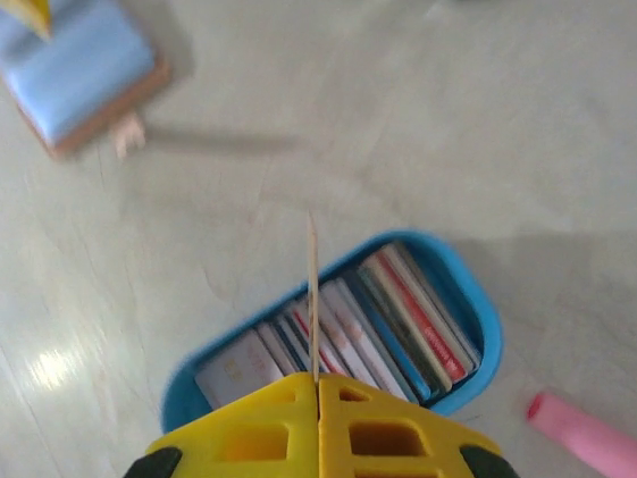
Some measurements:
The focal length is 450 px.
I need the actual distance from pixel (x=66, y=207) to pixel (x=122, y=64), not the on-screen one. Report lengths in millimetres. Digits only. 108
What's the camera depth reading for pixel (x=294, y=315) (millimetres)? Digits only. 261
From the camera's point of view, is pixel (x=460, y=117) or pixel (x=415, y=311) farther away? pixel (x=460, y=117)
